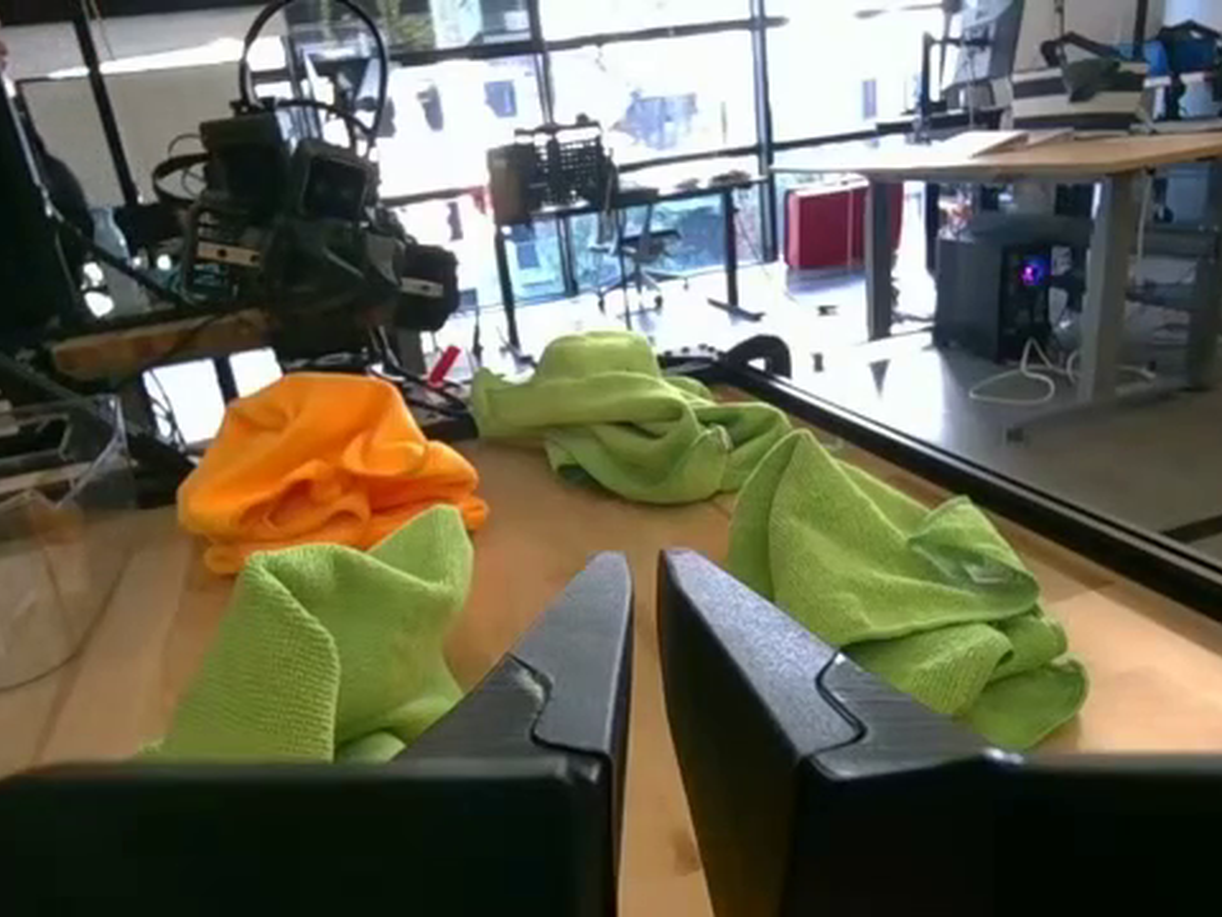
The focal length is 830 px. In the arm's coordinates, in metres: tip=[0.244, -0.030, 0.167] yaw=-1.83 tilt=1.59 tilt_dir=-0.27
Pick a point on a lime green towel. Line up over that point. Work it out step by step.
Lime green towel: at (322, 686)
Going straight down, the gripper lands: below the image
Offset right in the image ≈ -0.096 m
Offset up in the image ≈ 0.111 m
Image right, in the arm's axes = (cos(yaw), sin(yaw)) = (cos(-1.83), sin(-1.83)) = (-0.256, -0.967)
Image up, in the arm's axes = (-sin(yaw), cos(yaw)) = (0.967, -0.256)
Move = offset right × image right + offset up × image up = -0.096 × (-0.256, -0.967) + 0.111 × (0.967, -0.256) = (0.132, 0.064) m
New position = tip + move = (0.244, -0.030) + (0.132, 0.064) = (0.376, 0.034) m
Length of the move = √(0.132² + 0.064²) = 0.147 m
Lined up to begin with (within 0.02 m)? 0.147 ≥ 0.02, so no
